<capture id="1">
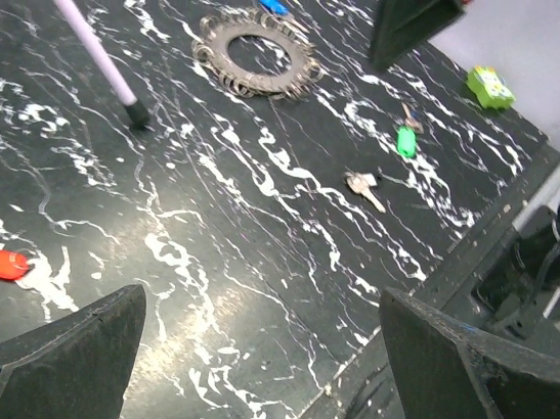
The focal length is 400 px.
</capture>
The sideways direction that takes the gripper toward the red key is left.
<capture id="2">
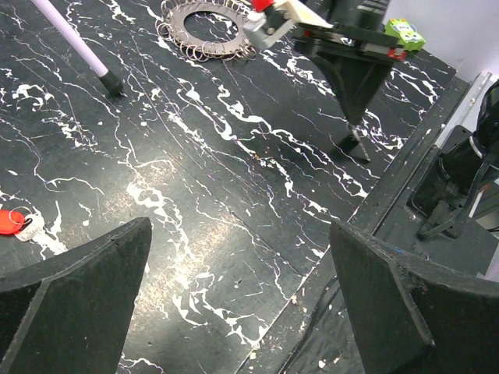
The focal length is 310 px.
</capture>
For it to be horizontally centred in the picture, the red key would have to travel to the right.
